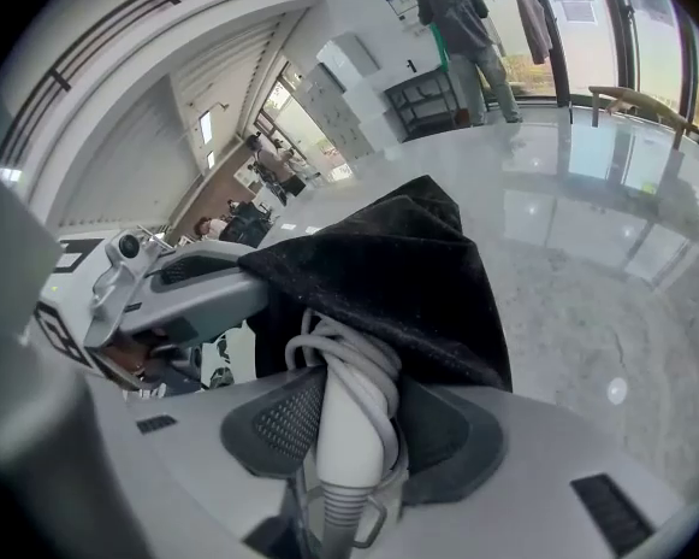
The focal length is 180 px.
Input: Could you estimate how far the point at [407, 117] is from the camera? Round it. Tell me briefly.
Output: 2.0 m from the camera.
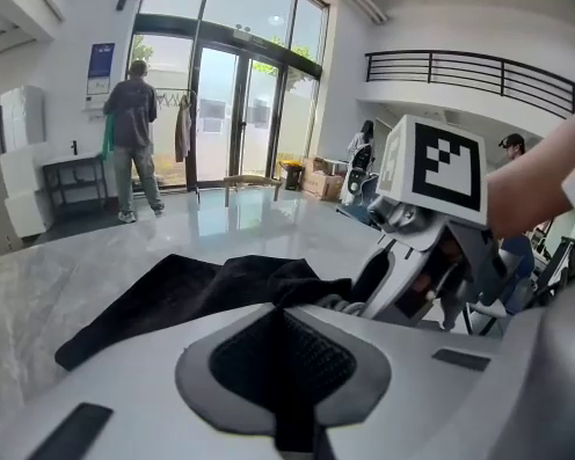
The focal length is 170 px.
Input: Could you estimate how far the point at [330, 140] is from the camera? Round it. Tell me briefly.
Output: 3.7 m from the camera.
